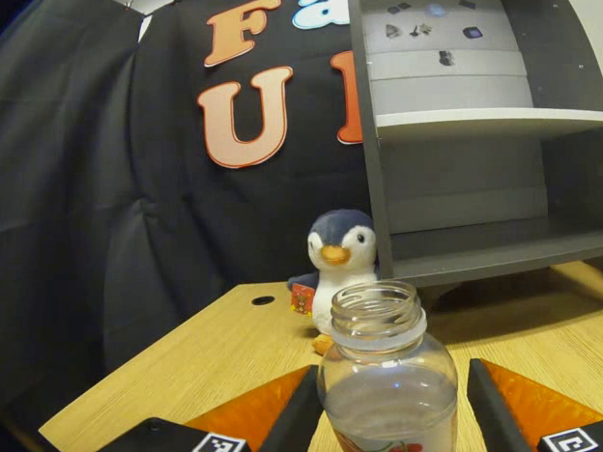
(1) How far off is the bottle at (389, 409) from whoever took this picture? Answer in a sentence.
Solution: The z-distance from the camera to the bottle at (389, 409) is 105 mm.
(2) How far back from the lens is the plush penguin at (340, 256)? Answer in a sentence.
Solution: Measured from the camera, the plush penguin at (340, 256) is 408 mm away.
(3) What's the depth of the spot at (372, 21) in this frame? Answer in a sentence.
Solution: Relative to the camera, the spot at (372, 21) sits at a depth of 577 mm.
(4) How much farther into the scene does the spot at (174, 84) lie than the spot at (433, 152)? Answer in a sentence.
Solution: The offset in depth of the spot at (174, 84) relative to the spot at (433, 152) is 379 mm.
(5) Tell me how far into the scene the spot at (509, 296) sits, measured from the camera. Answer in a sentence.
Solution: From the viewpoint of this photo, the spot at (509, 296) is 463 mm away.
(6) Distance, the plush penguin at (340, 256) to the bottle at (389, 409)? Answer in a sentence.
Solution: The estimated distance from the bottle at (389, 409) to the plush penguin at (340, 256) is 307 mm.
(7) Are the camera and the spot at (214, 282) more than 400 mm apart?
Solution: Yes.
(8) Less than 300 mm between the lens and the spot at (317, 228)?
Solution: No.
